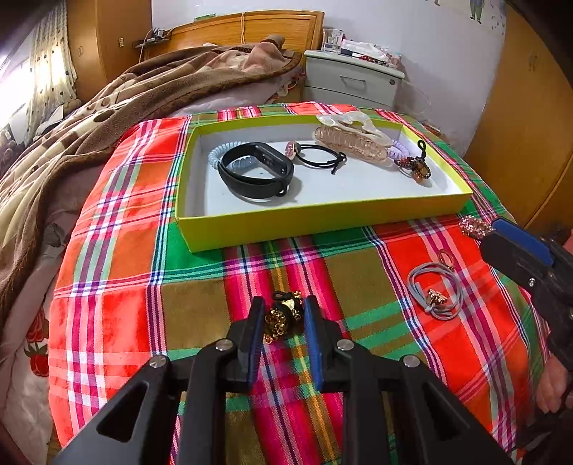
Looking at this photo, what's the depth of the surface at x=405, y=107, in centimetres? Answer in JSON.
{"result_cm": 83.0}
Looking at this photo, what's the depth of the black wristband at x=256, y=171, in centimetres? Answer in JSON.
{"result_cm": 20.0}
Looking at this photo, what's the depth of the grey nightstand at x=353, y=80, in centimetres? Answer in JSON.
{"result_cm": 65.6}
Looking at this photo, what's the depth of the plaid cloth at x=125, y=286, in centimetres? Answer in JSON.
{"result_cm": 12.4}
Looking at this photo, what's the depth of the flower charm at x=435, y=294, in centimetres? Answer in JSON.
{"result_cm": 12.4}
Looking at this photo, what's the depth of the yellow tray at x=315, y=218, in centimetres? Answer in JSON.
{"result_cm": 14.3}
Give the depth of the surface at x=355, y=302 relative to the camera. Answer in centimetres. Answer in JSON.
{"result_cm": 13.2}
